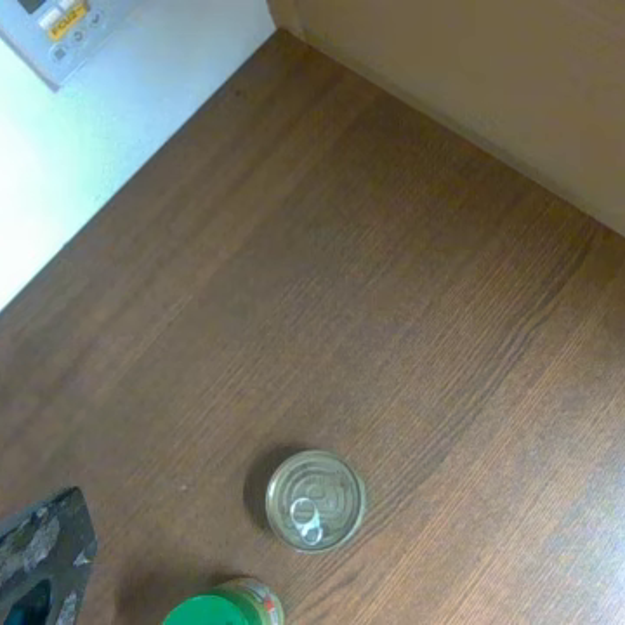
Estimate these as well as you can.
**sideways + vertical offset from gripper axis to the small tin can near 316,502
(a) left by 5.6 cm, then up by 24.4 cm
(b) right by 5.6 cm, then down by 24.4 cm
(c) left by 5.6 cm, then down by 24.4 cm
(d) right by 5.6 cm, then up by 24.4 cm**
(c) left by 5.6 cm, then down by 24.4 cm

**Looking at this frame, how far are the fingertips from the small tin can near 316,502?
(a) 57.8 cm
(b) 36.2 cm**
(b) 36.2 cm

